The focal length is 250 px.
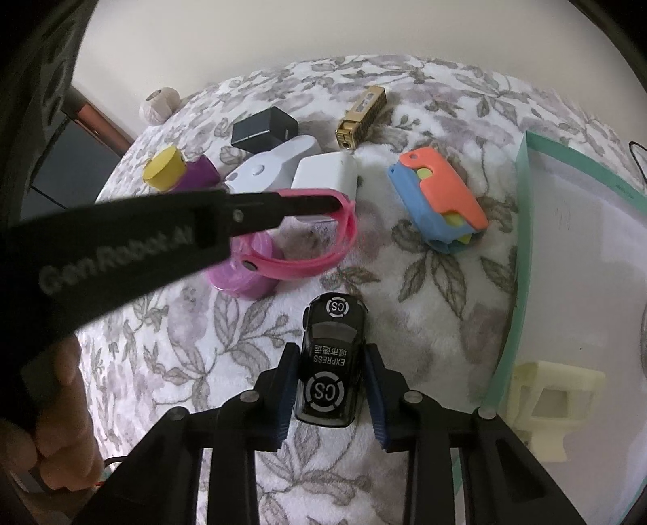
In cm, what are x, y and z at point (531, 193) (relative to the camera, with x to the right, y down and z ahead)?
(11.1, -5.0, 9.5)

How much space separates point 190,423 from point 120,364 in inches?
9.46

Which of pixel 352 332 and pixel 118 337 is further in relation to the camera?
pixel 118 337

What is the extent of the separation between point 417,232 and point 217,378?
166 millimetres

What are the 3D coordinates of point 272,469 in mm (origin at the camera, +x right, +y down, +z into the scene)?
(-35, 118, 124)

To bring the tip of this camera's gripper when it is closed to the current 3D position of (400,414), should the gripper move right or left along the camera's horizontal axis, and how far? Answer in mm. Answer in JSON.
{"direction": "right", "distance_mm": 23}

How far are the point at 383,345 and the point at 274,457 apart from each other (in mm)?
99

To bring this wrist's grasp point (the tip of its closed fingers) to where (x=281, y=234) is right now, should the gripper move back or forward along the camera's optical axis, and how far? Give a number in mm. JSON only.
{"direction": "forward", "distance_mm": 44}

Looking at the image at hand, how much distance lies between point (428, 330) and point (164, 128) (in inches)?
24.86

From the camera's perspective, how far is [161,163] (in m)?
0.173

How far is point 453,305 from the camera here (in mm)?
124

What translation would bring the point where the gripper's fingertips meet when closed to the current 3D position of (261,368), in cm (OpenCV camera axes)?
(-4.3, 1.7, 1.8)

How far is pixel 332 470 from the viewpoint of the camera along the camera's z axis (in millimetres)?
114

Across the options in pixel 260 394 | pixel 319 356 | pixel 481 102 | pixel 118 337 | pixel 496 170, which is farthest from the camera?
pixel 118 337

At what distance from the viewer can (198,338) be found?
0.171 metres

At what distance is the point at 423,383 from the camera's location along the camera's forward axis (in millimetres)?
117

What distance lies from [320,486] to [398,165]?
8.09 inches

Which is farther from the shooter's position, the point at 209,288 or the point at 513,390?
the point at 209,288

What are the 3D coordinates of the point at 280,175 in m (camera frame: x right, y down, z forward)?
(-0.035, -0.081, 0.170)

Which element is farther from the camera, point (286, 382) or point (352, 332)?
point (352, 332)

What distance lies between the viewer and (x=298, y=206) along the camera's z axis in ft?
0.404

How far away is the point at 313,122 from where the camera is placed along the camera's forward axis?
0.679 ft

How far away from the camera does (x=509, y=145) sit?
136 mm

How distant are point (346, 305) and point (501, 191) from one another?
0.132 meters

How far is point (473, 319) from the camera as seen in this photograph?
0.118 meters

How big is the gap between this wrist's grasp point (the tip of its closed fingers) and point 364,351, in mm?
24

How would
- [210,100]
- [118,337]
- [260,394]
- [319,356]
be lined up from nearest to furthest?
1. [260,394]
2. [319,356]
3. [118,337]
4. [210,100]
